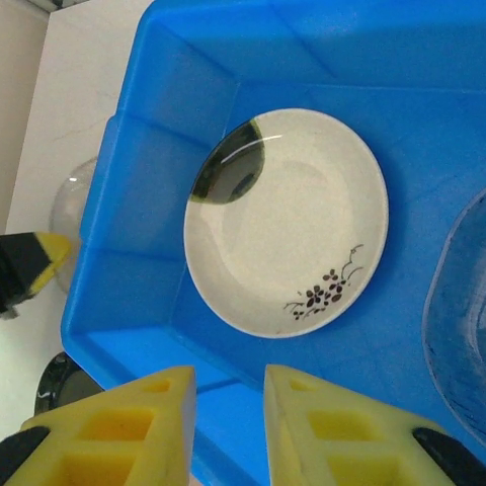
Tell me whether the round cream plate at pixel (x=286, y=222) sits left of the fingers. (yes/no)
No

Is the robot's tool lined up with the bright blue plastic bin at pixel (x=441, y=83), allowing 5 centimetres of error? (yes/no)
No

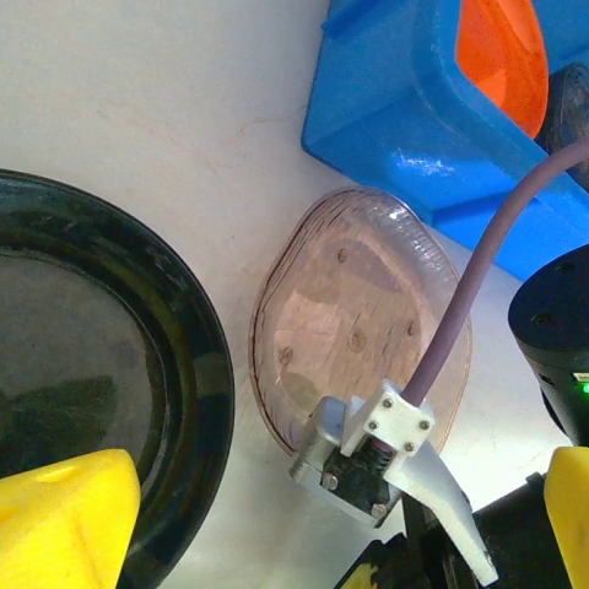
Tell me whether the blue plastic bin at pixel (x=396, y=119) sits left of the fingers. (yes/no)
No

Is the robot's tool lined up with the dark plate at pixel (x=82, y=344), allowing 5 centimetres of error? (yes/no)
No

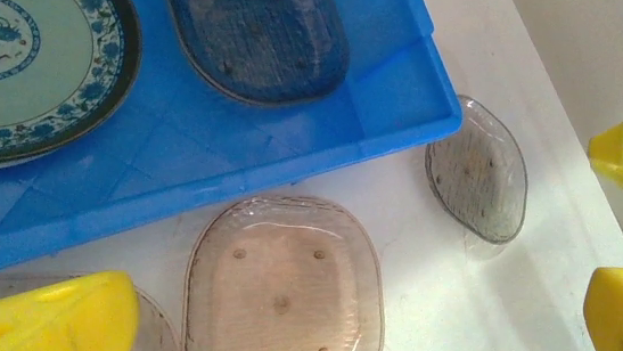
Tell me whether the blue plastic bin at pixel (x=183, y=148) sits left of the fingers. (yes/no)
Yes

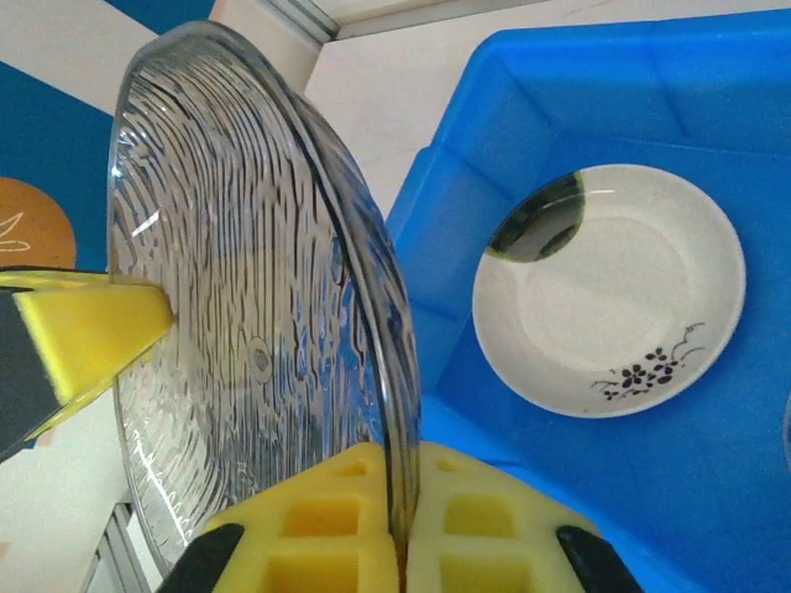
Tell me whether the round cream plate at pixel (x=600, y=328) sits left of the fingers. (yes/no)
No

